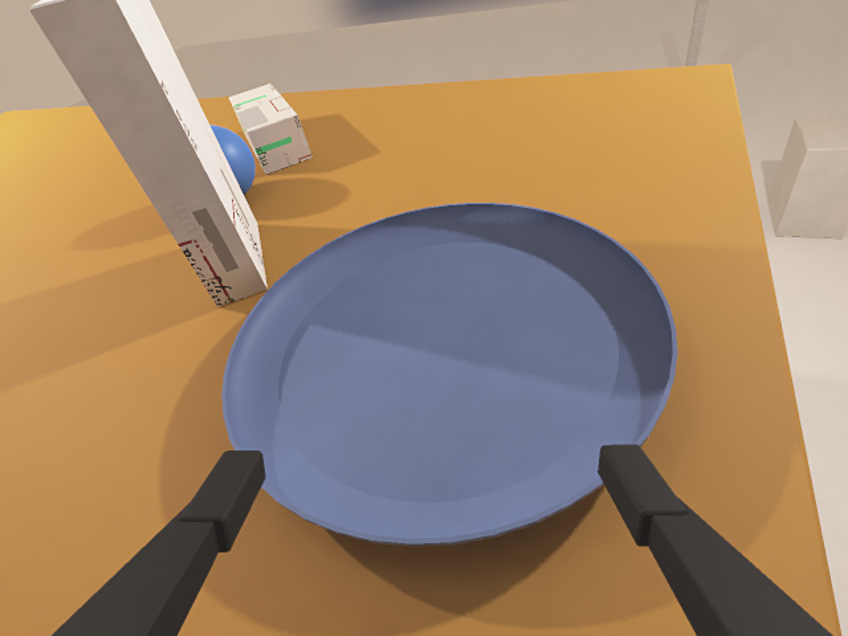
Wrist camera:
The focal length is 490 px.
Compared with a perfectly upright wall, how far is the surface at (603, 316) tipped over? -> 88 deg
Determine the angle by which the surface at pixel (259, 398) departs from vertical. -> 67 deg
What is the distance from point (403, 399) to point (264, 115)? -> 30.5 cm
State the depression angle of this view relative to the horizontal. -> 43 deg
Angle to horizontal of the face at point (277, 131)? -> 90 deg
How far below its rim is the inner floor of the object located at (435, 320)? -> 1.4 cm
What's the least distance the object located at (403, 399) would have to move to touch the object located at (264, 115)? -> 16.1 cm
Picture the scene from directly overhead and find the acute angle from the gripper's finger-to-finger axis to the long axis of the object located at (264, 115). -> 65 deg
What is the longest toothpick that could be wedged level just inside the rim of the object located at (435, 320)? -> 19.3 cm
